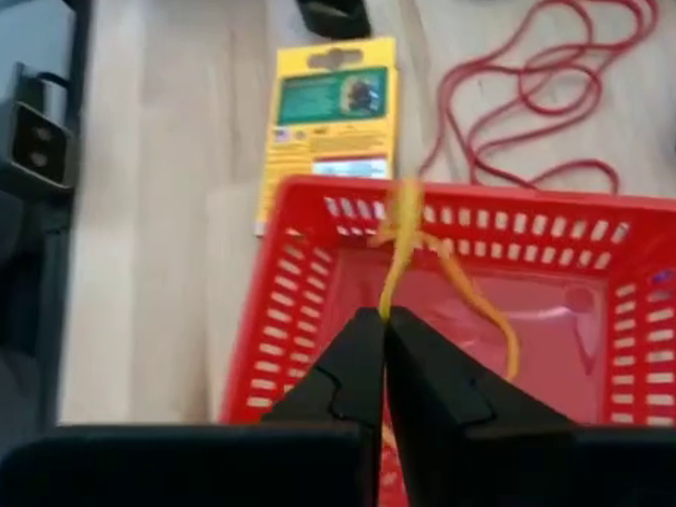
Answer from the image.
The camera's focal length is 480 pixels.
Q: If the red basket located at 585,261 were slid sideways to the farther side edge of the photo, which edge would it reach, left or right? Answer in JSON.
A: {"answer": "left"}
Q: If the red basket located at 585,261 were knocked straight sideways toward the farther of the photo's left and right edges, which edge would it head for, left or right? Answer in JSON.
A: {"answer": "left"}
